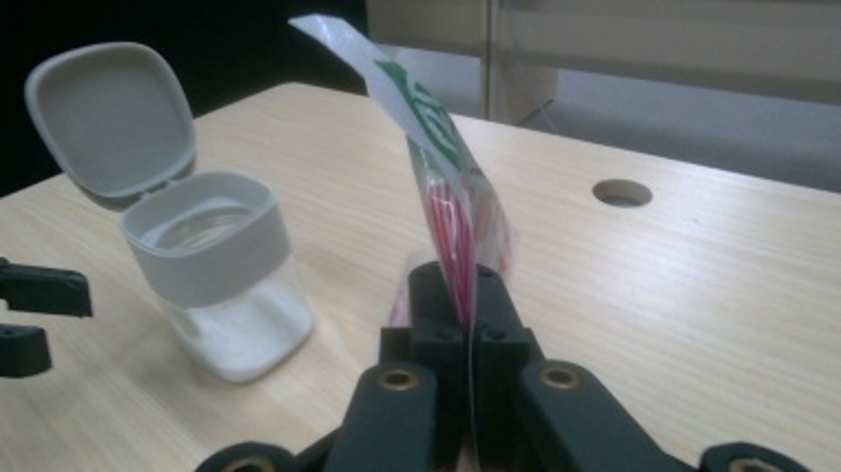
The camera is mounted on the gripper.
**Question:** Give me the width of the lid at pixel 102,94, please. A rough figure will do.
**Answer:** ~7cm

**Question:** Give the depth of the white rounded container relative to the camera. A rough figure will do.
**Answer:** ~27cm

